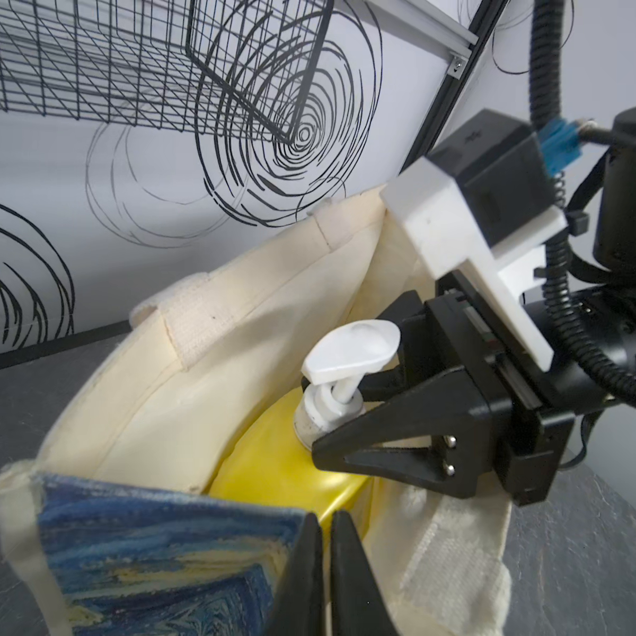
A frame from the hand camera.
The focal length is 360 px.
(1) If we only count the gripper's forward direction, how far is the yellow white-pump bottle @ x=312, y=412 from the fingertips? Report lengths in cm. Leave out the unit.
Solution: 6.7
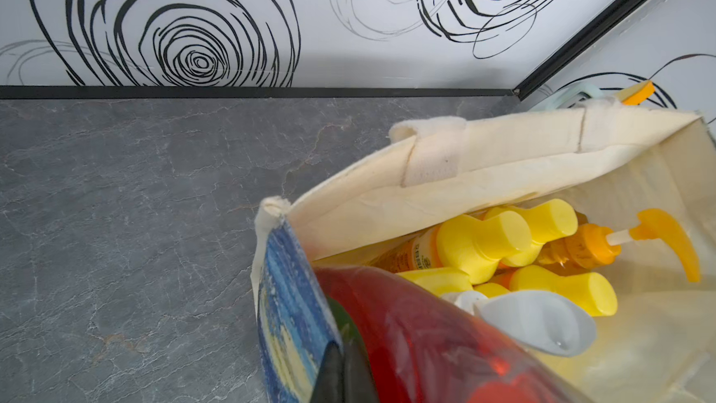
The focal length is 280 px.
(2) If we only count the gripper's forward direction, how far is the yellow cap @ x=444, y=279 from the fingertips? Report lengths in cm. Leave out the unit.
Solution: 7.8
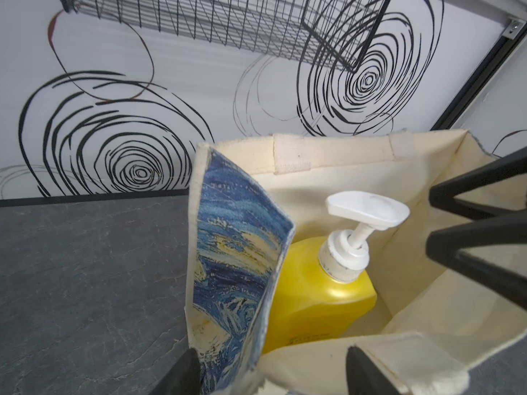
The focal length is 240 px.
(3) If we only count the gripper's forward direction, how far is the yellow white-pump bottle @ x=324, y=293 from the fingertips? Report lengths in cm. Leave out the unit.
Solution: 7.9
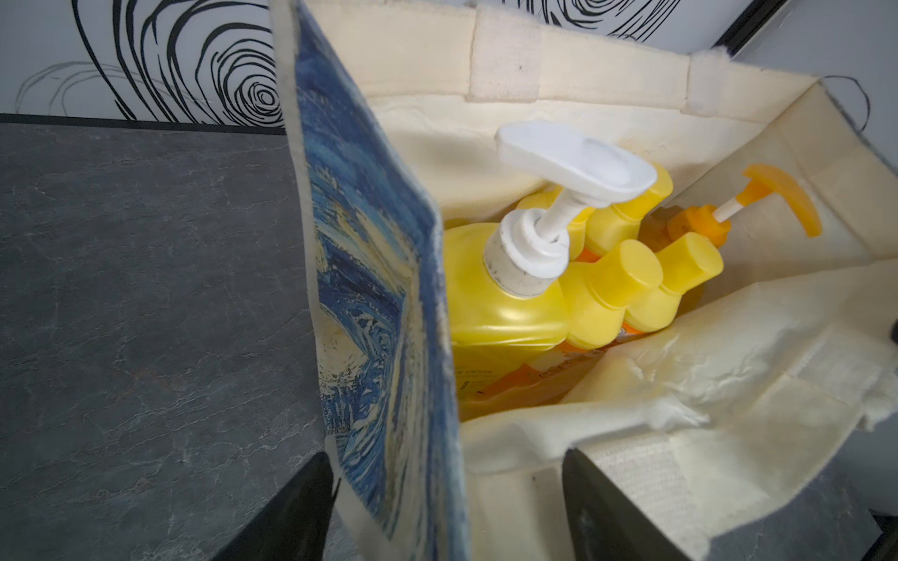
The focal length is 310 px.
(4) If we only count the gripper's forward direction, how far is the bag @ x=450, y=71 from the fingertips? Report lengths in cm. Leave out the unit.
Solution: 11.6
